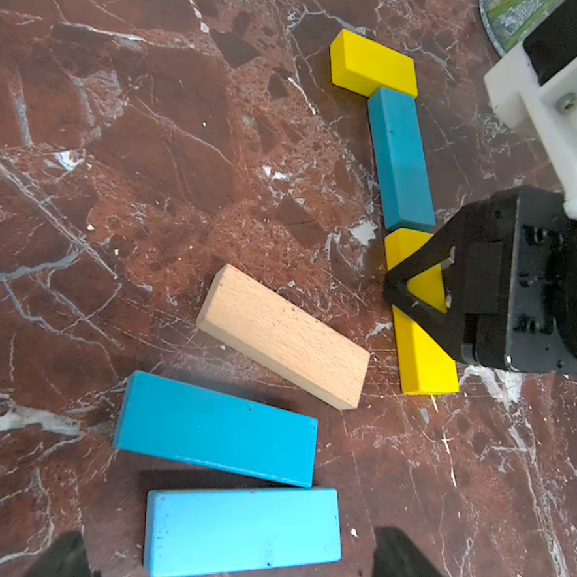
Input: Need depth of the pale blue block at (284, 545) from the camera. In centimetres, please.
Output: Around 18.8 centimetres
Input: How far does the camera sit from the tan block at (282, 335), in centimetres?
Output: Around 21.3 centimetres
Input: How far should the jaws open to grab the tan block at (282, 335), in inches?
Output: Around 1.3 inches
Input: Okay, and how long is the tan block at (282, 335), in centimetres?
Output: Around 9.2 centimetres
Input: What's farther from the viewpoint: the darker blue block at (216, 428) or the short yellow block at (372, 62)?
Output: The short yellow block
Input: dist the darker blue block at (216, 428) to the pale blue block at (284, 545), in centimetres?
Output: Around 5.5 centimetres
